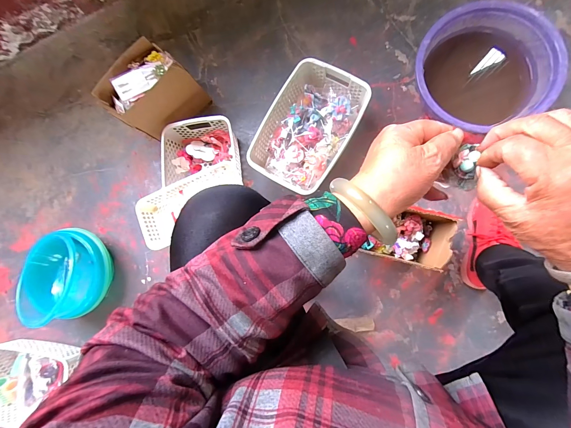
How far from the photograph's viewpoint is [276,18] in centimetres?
78.9

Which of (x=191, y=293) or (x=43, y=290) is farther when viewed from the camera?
(x=43, y=290)

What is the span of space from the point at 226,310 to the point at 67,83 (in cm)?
104.8

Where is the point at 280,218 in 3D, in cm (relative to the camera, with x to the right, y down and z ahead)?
(-0.4, 0.4, 22.2)

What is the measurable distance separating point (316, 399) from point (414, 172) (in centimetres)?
18.6

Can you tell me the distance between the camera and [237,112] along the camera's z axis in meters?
0.798

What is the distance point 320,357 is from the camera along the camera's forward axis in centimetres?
28.7

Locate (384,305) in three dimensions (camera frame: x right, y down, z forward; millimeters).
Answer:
(249, 231, 693)

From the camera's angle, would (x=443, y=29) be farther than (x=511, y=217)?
Yes

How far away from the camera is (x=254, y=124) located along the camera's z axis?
78.6cm

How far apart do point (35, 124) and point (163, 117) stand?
496mm

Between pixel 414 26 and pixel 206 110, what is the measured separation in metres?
0.616

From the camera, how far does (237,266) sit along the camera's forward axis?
0.223m

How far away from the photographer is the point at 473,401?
1.017 feet

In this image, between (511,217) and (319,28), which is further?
(319,28)

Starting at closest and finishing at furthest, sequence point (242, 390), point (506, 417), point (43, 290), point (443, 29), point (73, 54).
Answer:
point (242, 390)
point (506, 417)
point (443, 29)
point (43, 290)
point (73, 54)

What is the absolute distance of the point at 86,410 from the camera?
0.157 m

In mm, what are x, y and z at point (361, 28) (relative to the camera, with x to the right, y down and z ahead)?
(210, -512, 760)

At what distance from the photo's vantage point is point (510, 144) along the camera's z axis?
20.5 centimetres

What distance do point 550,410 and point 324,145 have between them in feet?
1.884

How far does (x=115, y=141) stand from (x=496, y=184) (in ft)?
3.097

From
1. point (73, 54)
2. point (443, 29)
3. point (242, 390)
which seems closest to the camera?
point (242, 390)

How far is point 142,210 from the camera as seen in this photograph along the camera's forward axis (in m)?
0.660
